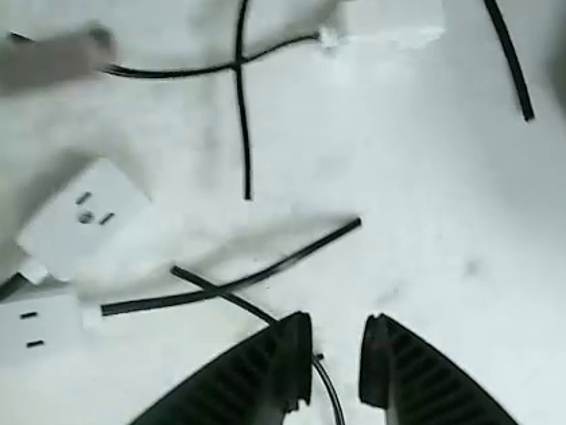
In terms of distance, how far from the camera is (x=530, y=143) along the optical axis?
0.319 meters

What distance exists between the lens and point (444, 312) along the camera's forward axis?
308 millimetres

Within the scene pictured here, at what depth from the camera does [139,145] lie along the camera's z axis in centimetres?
28.2

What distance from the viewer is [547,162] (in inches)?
12.62

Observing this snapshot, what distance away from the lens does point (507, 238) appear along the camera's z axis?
316mm

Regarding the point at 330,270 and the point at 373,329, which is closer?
the point at 373,329

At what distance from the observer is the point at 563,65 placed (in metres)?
0.323

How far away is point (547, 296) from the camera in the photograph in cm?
32.0

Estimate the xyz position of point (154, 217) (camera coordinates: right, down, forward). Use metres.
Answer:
(-0.057, 0.003, 0.282)

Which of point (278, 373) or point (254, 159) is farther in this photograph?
point (254, 159)

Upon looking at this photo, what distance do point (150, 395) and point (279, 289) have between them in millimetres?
76

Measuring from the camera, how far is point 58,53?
0.277 meters

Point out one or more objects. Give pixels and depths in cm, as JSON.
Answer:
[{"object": "strip", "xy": [18, 324], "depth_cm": 27.0}, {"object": "single outlet", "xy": [85, 212], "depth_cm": 27.4}]

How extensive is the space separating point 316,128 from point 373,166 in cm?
3.4

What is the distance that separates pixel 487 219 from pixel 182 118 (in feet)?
0.531

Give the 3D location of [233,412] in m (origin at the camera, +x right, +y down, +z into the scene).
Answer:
(-0.008, 0.033, 0.101)

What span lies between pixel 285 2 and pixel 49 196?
138mm

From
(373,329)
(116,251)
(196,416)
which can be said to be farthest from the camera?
(116,251)
